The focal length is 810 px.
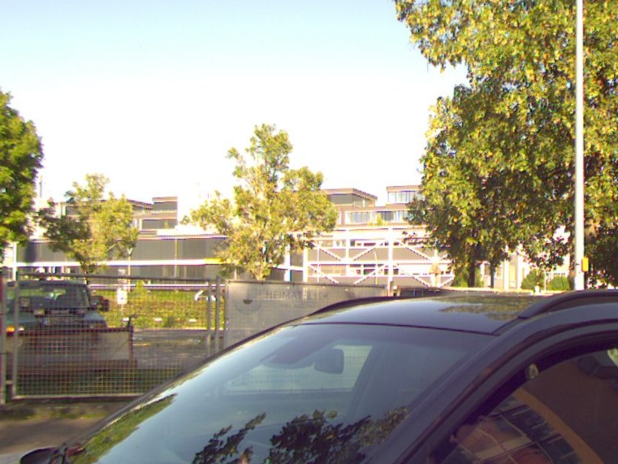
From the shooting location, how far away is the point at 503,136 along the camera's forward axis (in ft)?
53.5

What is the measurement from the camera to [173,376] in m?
2.80

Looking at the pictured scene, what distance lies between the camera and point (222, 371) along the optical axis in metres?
2.52

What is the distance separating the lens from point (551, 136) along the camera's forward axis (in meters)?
16.8

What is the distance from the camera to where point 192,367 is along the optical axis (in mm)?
2792

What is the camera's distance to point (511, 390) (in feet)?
12.1

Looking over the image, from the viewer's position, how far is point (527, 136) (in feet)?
53.1

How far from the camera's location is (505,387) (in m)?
3.53

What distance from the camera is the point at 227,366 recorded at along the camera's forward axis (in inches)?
99.2
